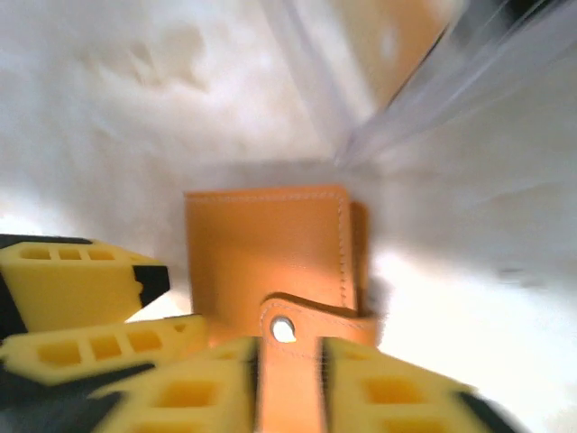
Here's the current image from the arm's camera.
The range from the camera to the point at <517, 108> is 10.9 cm.
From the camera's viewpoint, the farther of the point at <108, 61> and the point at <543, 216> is the point at <108, 61>.
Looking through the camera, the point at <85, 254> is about 14.8 cm away.
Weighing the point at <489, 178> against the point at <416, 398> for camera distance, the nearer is the point at <416, 398>.
